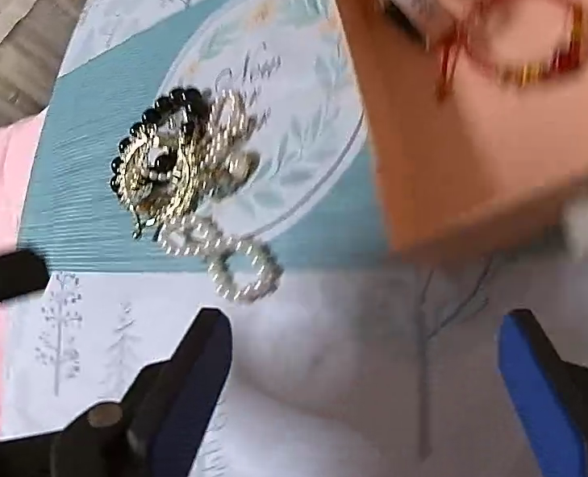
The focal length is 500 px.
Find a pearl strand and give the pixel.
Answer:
(234, 265)

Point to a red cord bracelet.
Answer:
[533, 43]

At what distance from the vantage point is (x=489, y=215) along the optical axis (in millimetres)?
155

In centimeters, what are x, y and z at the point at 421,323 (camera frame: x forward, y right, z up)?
(20.6, 5.4, -3.7)

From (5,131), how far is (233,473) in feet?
3.457

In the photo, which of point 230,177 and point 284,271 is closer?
point 284,271

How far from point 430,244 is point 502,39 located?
0.119 m

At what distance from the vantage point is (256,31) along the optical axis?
0.324m

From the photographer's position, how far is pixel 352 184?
246mm

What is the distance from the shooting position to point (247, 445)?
24.6cm

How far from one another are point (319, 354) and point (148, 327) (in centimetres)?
13.3

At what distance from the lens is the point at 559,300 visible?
17.3 cm

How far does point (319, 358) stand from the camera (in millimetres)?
233

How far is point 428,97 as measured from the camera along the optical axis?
0.225 metres

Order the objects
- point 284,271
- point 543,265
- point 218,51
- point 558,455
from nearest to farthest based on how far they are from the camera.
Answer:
1. point 558,455
2. point 543,265
3. point 284,271
4. point 218,51

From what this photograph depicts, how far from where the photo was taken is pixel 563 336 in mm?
169

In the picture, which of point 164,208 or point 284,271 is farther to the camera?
point 164,208

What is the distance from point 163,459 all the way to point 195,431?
1.5cm

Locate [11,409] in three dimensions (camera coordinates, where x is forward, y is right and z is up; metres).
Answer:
(0.424, -0.292, -0.179)
